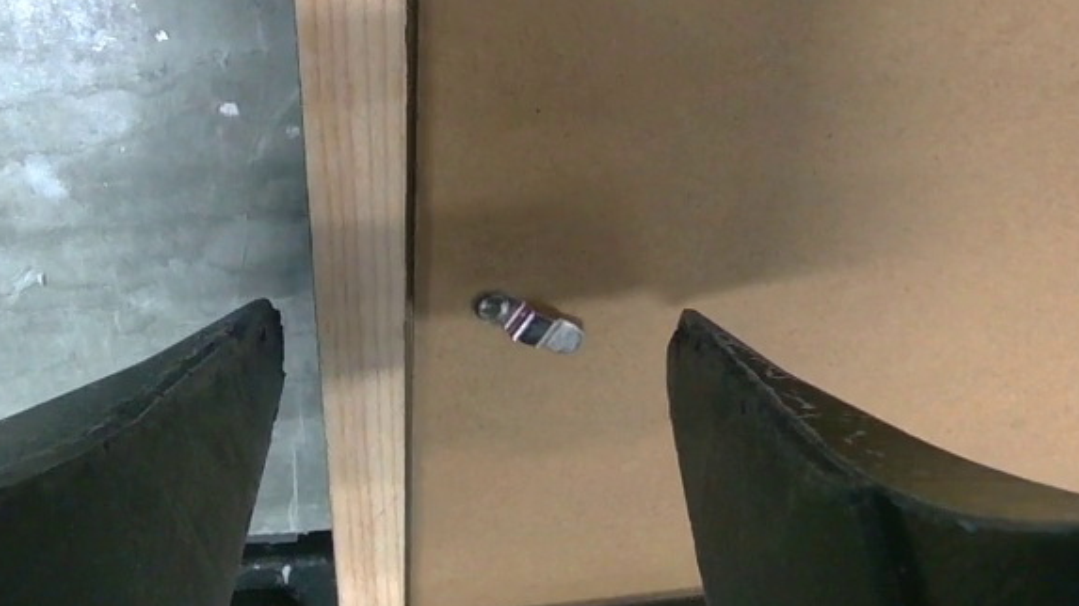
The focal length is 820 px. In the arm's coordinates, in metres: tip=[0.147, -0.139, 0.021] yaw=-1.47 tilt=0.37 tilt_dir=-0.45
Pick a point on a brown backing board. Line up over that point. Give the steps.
Brown backing board: at (861, 70)
Going straight down, the gripper lands at: (469, 298)
Gap right in the picture ≈ 0.070 m
Gap up in the picture ≈ 0.042 m
Picture right, in the arm's axes = (cos(yaw), sin(yaw)) = (cos(-1.47), sin(-1.47)) = (0.101, -0.995)
Picture up, in the arm's axes = (-sin(yaw), cos(yaw)) = (0.995, 0.101)
Move = gap right × picture right + gap up × picture up = 0.070 × (0.101, -0.995) + 0.042 × (0.995, 0.101) = (0.049, -0.065) m
Goal = tip + move = (0.147, -0.139) + (0.049, -0.065) = (0.196, -0.204) m
Length of the move = √(0.049² + (-0.065)²) = 0.081 m
Lined up before moving (within 0.02 m)? 0.081 ≥ 0.02, so no
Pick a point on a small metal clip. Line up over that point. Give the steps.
Small metal clip: at (541, 328)
Going straight down, the gripper lands at: (469, 298)
Gap right in the picture ≈ 0.014 m
Gap up in the picture ≈ -0.007 m
Picture right, in the arm's axes = (cos(yaw), sin(yaw)) = (cos(-1.47), sin(-1.47)) = (0.101, -0.995)
Picture up, in the arm's axes = (-sin(yaw), cos(yaw)) = (0.995, 0.101)
Move = gap right × picture right + gap up × picture up = 0.014 × (0.101, -0.995) + (-0.007) × (0.995, 0.101) = (-0.006, -0.015) m
Goal = tip + move = (0.147, -0.139) + (-0.006, -0.015) = (0.141, -0.154) m
Length of the move = √((-0.006)² + (-0.015)²) = 0.016 m
Lined up before moving (within 0.02 m)? 0.016 < 0.02, so yes
